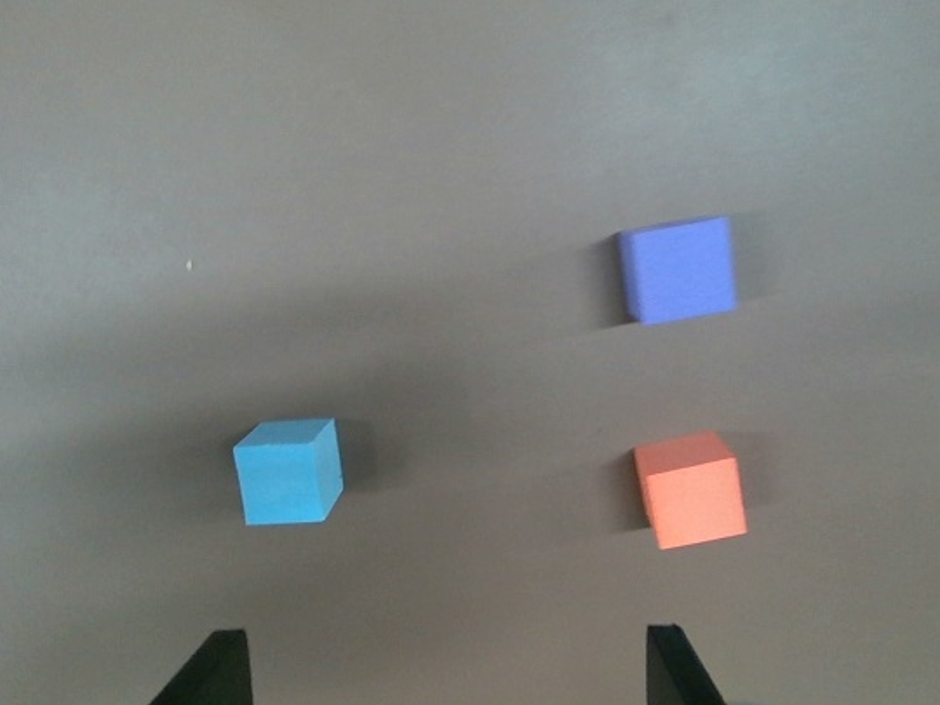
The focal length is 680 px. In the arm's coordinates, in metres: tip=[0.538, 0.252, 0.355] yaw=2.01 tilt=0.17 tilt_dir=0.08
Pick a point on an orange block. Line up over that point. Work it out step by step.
Orange block: pixel (690, 490)
Going straight down, the gripper lands at: (502, 342)
Error right in the picture ≈ 0.132 m
Error up in the picture ≈ -0.094 m
Picture right, in the arm's axes = (cos(yaw), sin(yaw)) = (cos(2.01), sin(2.01)) = (-0.425, 0.905)
Picture up, in the arm's axes = (-sin(yaw), cos(yaw)) = (-0.905, -0.425)
Move = error right × picture right + error up × picture up = 0.132 × (-0.425, 0.905) + (-0.094) × (-0.905, -0.425) = (0.029, 0.159) m
New position = tip + move = (0.538, 0.252) + (0.029, 0.159) = (0.567, 0.411) m
Length of the move = √(0.029² + 0.159²) = 0.162 m
Lined up already (within 0.02 m)? 0.162 ≥ 0.02, so no
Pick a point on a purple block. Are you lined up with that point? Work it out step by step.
Purple block: pixel (679, 268)
Going straight down, the gripper lands at: (502, 342)
Error right in the picture ≈ 0.116 m
Error up in the picture ≈ 0.061 m
Picture right, in the arm's axes = (cos(yaw), sin(yaw)) = (cos(2.01), sin(2.01)) = (-0.425, 0.905)
Picture up, in the arm's axes = (-sin(yaw), cos(yaw)) = (-0.905, -0.425)
Move = error right × picture right + error up × picture up = 0.116 × (-0.425, 0.905) + 0.061 × (-0.905, -0.425) = (-0.105, 0.079) m
New position = tip + move = (0.538, 0.252) + (-0.105, 0.079) = (0.433, 0.331) m
Length of the move = √((-0.105)² + 0.079²) = 0.131 m
Lined up (within 0.02 m)? 0.131 ≥ 0.02, so no
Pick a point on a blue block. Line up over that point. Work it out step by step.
Blue block: pixel (291, 469)
Going straight down, the gripper lands at: (502, 342)
Error right in the picture ≈ -0.148 m
Error up in the picture ≈ -0.077 m
Picture right, in the arm's axes = (cos(yaw), sin(yaw)) = (cos(2.01), sin(2.01)) = (-0.425, 0.905)
Picture up, in the arm's axes = (-sin(yaw), cos(yaw)) = (-0.905, -0.425)
Move = error right × picture right + error up × picture up = -0.148 × (-0.425, 0.905) + (-0.077) × (-0.905, -0.425) = (0.133, -0.101) m
New position = tip + move = (0.538, 0.252) + (0.133, -0.101) = (0.671, 0.151) m
Length of the move = √(0.133² + (-0.101)²) = 0.167 m
Lined up already (within 0.02 m)? 0.167 ≥ 0.02, so no
